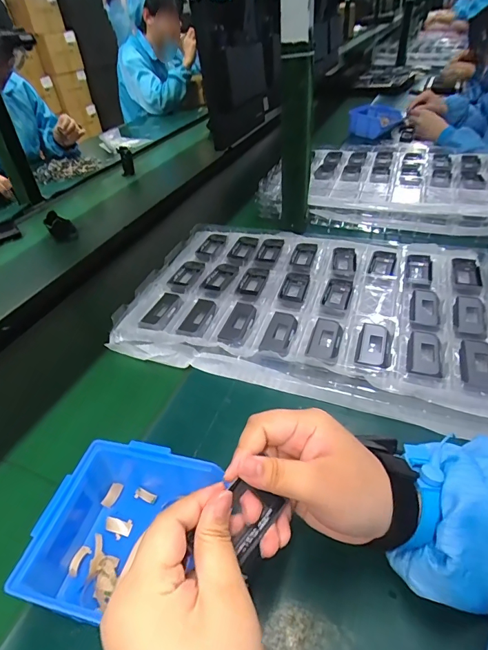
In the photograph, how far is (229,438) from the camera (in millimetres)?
411

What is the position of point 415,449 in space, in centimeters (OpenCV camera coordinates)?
(13.2, 9.6, 29.7)

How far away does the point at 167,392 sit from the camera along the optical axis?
484 mm

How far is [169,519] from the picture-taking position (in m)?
0.215

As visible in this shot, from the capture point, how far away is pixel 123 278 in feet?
3.340

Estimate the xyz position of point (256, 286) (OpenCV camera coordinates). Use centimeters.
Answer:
(2.0, -5.9, 59.9)

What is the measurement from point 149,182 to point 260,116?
47.6 centimetres

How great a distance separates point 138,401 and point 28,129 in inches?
49.95

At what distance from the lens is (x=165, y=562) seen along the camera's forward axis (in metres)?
0.196

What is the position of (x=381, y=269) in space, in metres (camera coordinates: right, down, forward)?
(0.213, -0.086, 0.597)

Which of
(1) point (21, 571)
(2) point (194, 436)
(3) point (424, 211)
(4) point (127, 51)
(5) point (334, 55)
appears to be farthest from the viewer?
(5) point (334, 55)

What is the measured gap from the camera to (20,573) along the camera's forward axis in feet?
0.882

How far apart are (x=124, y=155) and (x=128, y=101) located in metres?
1.012

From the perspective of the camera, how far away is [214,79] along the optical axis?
3.362ft

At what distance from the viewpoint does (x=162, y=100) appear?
70.14 inches

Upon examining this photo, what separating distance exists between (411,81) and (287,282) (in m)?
1.422

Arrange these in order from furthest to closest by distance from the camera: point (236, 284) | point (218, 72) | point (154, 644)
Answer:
point (218, 72) → point (236, 284) → point (154, 644)

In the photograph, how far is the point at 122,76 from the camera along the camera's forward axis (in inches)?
72.27

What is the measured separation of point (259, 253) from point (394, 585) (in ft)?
1.582

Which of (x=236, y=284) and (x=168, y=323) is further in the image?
(x=236, y=284)

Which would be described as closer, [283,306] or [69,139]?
[283,306]

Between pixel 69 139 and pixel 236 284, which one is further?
pixel 69 139

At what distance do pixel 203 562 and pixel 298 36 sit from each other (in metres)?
0.659
